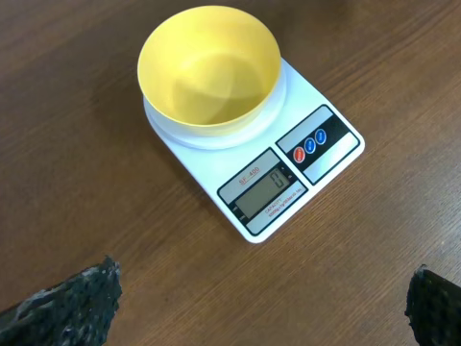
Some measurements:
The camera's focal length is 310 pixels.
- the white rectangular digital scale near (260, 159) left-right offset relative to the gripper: left 8 millimetres
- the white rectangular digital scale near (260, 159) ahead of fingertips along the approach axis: 203 millimetres
